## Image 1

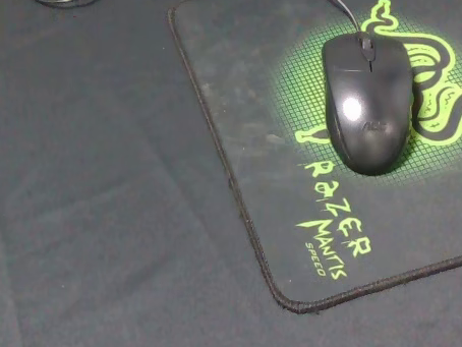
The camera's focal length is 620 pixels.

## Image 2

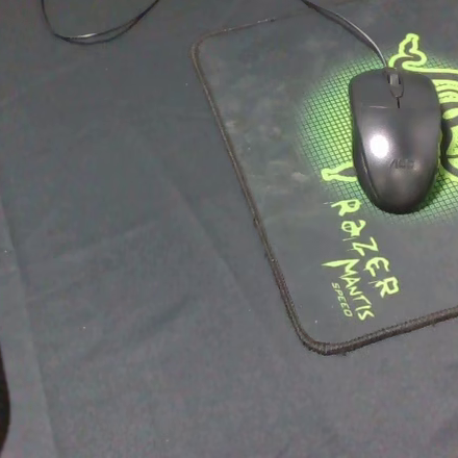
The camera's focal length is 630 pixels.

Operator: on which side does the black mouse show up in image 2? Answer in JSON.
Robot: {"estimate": "right"}
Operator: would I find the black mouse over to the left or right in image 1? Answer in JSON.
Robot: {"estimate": "right"}
